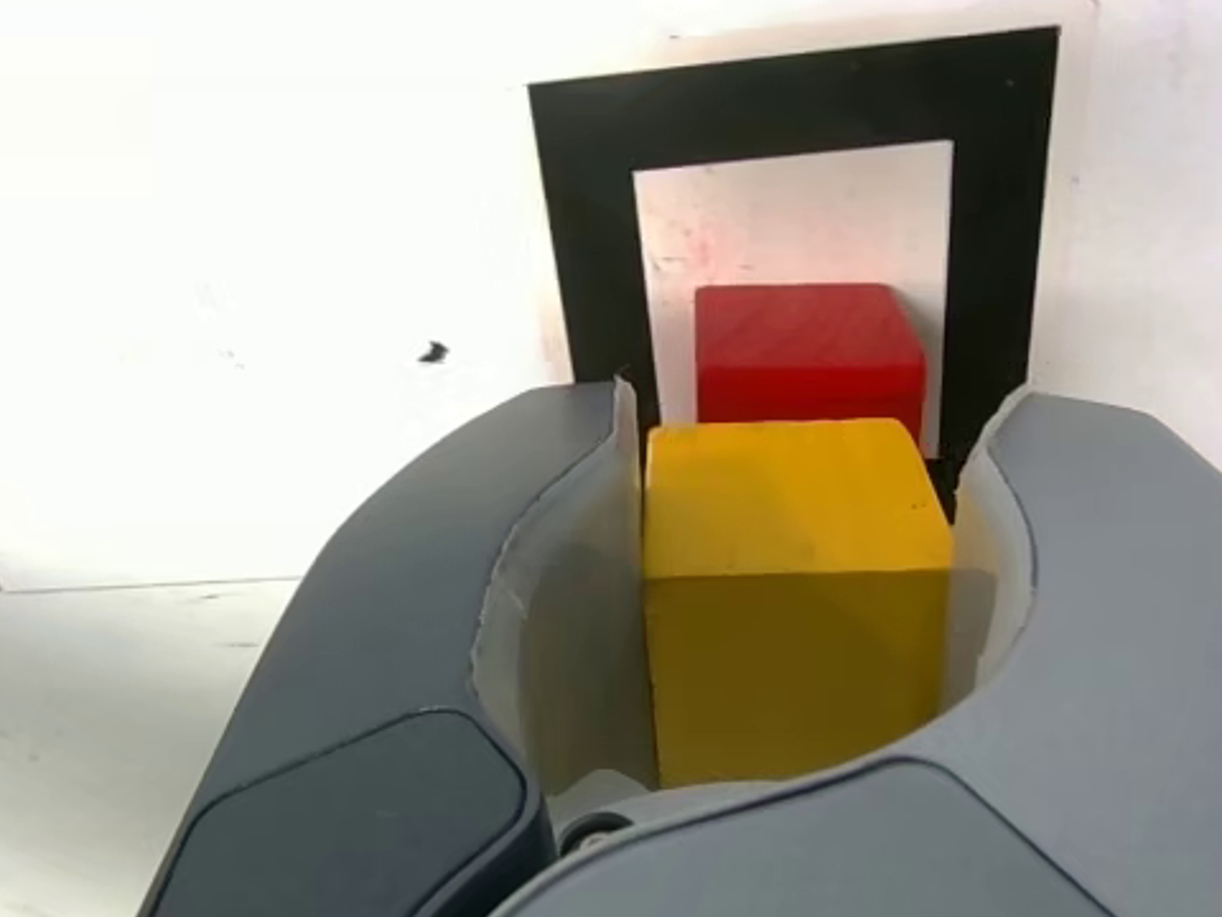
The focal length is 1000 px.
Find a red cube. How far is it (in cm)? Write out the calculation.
Location: (808, 352)
Endpoints: (696, 361), (925, 361)
Apparent size = 925 - 696 = 229 px
Physical size: about 4.0 cm
Distance from the camera = focal length * physical size / apparent size = 1000 * 4.0 / 229 = 17.5 cm
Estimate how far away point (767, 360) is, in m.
0.176
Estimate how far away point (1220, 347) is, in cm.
20.8
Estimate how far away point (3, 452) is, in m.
0.237
